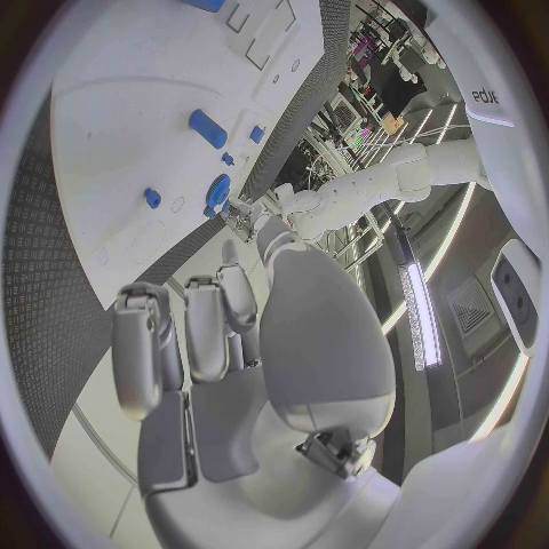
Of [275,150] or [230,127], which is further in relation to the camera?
[275,150]

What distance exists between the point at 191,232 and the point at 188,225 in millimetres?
40

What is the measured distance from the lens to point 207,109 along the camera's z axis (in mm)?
128

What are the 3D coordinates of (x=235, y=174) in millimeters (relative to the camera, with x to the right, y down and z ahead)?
(-78, -185, 322)

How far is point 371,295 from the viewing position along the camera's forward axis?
2.52m

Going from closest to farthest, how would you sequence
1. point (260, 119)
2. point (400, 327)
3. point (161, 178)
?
1. point (161, 178)
2. point (260, 119)
3. point (400, 327)

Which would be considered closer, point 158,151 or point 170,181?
point 158,151

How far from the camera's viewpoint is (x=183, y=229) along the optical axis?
269mm

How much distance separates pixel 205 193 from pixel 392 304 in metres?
2.94

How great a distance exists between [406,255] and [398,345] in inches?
83.67

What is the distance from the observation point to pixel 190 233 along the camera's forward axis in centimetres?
31.4

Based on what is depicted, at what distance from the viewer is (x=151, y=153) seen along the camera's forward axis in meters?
0.10

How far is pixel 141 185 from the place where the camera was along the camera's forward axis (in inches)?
4.45

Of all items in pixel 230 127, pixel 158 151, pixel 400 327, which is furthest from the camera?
pixel 400 327

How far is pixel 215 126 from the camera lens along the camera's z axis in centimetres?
11.2

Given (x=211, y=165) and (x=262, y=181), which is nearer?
(x=211, y=165)

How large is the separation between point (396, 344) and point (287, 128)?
2.73 meters

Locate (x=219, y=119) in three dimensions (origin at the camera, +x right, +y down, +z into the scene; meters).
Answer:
(-0.065, -0.161, 0.155)

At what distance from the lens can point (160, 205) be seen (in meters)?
0.17

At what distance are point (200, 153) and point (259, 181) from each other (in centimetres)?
41.2

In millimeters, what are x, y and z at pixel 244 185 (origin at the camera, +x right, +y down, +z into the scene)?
(-76, -219, 441)

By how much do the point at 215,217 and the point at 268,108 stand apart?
0.26 m

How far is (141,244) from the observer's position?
0.17 m
